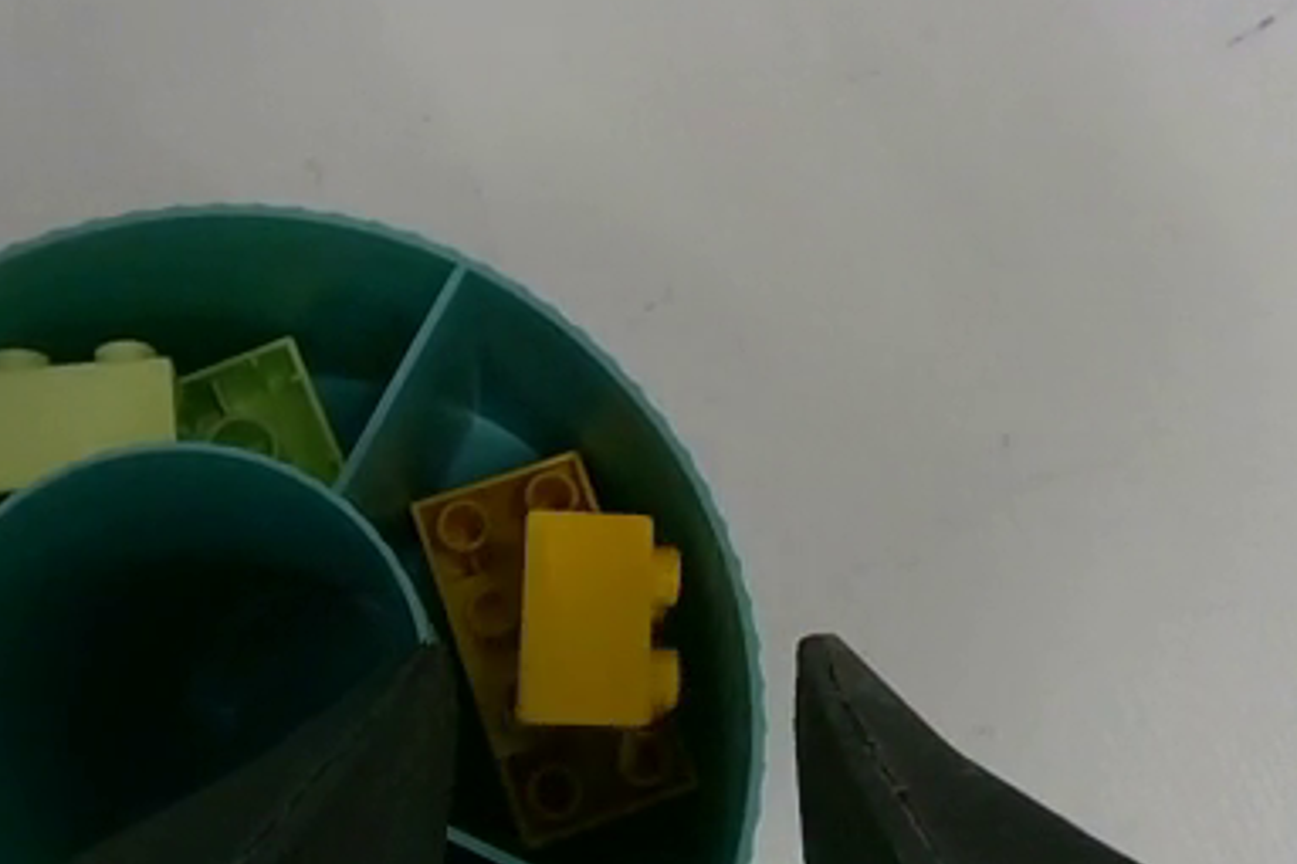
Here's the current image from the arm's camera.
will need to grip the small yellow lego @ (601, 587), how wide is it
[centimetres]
1.9 cm
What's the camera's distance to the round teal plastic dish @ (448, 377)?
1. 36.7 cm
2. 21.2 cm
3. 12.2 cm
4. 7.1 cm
2. 21.2 cm
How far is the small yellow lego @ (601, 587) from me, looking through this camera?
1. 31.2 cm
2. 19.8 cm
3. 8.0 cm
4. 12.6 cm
2. 19.8 cm
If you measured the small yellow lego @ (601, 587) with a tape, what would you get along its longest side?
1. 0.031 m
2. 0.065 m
1. 0.031 m
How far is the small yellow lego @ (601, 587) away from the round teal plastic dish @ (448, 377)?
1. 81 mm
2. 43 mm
2. 43 mm
